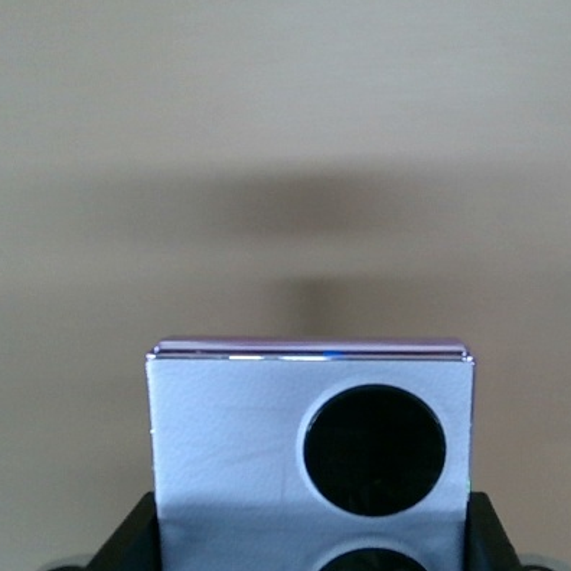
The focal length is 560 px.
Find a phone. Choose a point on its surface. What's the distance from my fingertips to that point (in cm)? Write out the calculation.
Where the fingertips would meet: at (315, 511), depth ≈ 16.4 cm
Phone: at (312, 459), depth ≈ 12.9 cm
Ahead = object depth − fingertip depth = 12.9 − 16.4 = -3.5 cm
Right of the fingertips ≈ 0.1 cm
Down from the fingertips ≈ -2.6 cm
Straight-line distance = √(ahead² + right² + down²) = √((-3.5)² + 0.1² + (-2.6)²) = 4.4 cm
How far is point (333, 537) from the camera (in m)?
0.133
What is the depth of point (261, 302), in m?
0.265
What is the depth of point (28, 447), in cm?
28.9
